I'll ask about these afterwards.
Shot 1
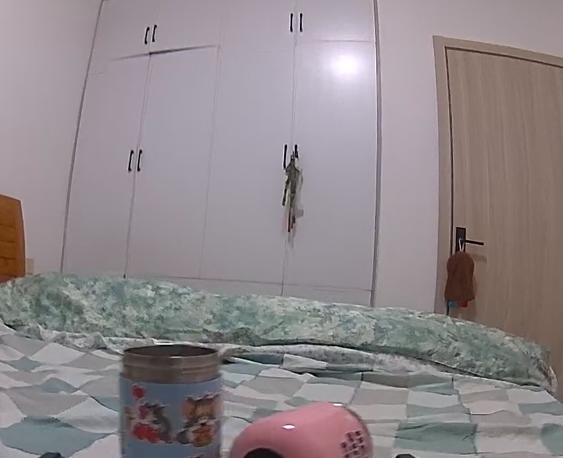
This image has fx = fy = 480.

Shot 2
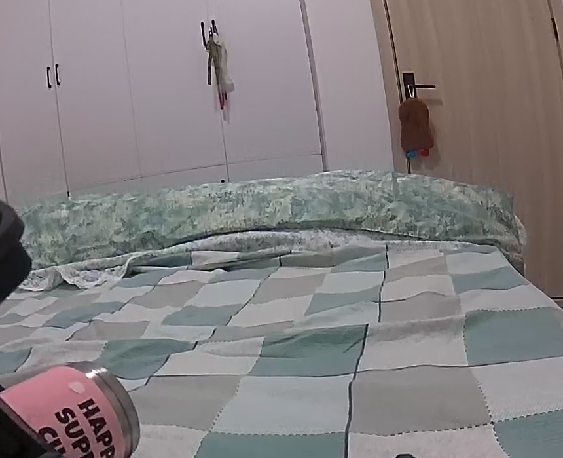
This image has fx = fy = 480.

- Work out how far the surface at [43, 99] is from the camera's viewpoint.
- 239 cm
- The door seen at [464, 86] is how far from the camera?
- 205 cm
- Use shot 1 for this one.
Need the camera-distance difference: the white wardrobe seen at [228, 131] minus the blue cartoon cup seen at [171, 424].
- 229 cm
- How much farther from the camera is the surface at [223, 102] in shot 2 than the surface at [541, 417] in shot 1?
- 160 cm
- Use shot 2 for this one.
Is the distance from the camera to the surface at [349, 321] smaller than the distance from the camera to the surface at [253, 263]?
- yes
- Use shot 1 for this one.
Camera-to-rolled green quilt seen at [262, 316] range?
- 121 cm
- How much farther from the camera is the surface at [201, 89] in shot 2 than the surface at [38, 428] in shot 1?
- 180 cm
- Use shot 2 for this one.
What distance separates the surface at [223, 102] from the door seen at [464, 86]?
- 110 cm
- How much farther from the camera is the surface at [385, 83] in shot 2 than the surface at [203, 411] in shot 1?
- 177 cm
